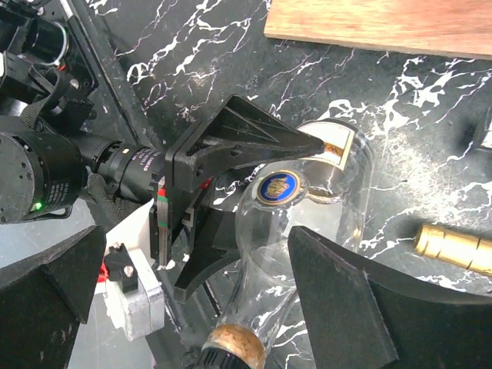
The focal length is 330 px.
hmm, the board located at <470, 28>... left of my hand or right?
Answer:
Right
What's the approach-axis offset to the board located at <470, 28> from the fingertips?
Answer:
20.6 cm
